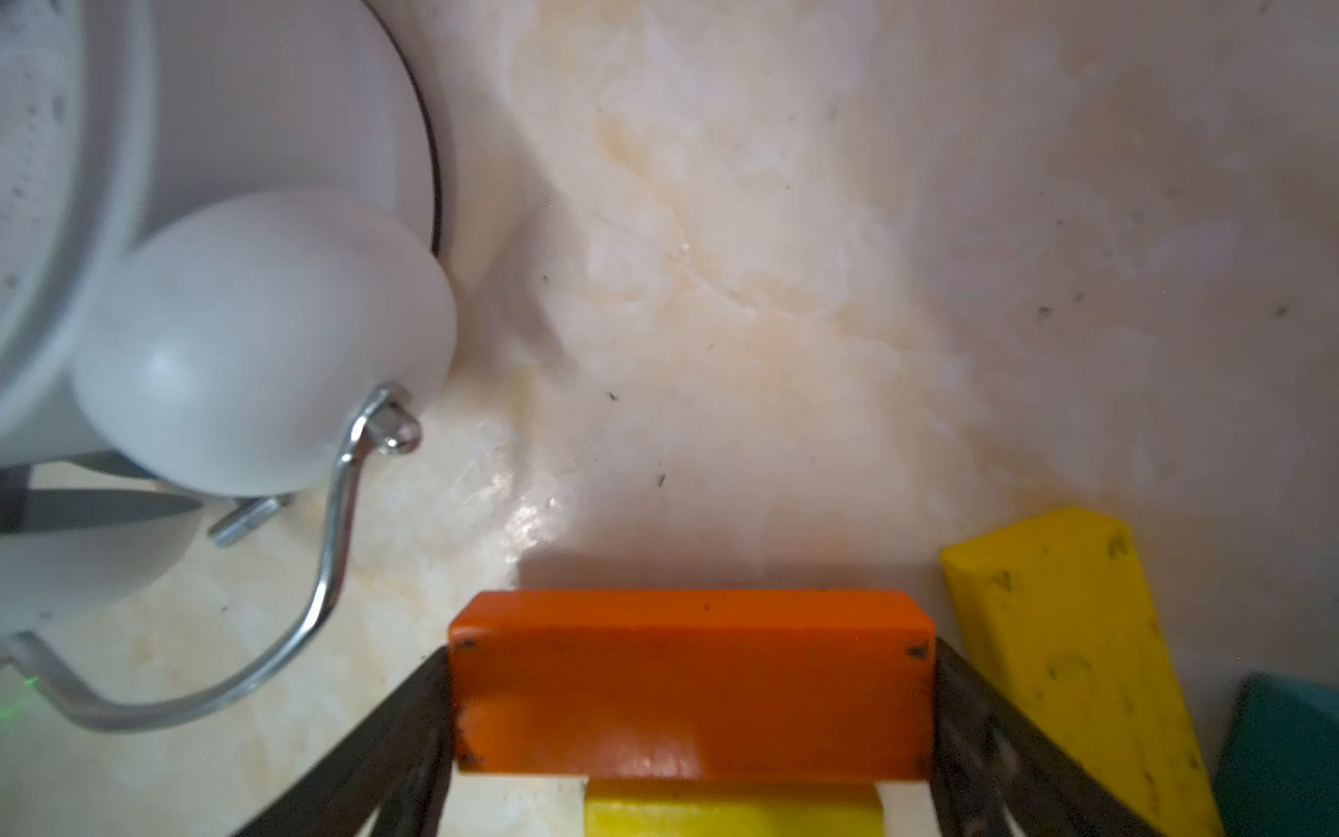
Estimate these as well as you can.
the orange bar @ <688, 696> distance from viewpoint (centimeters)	8.5
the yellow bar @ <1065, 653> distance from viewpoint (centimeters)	8.7
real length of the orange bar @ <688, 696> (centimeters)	8.7
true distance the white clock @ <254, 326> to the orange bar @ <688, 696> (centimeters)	8.4
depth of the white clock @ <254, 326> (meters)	0.058
